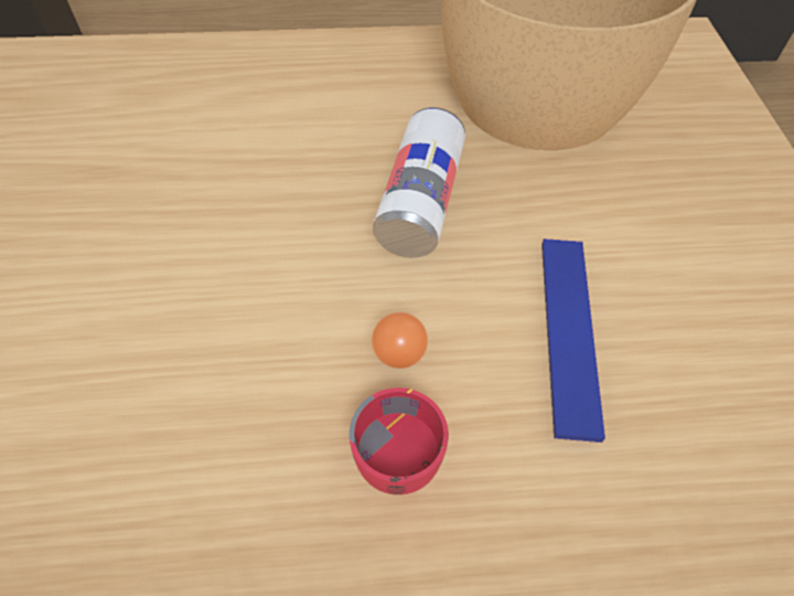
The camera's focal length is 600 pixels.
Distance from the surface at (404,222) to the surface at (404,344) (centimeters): 10.1
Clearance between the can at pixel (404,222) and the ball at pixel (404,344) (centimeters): 6.6
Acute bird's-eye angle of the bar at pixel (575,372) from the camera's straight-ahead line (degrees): 4
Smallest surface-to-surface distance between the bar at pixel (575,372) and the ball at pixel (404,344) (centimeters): 9.0
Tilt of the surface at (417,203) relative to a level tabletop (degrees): 14
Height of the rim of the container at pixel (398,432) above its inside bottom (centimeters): 2.9
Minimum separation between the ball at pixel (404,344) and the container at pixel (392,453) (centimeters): 2.3
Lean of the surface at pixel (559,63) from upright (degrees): 3
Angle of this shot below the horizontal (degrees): 55
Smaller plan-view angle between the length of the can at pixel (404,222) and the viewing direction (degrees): 12
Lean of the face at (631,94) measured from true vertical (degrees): 11
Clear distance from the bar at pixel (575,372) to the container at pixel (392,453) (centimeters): 7.5
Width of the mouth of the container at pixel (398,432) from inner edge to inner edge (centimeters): 5.6
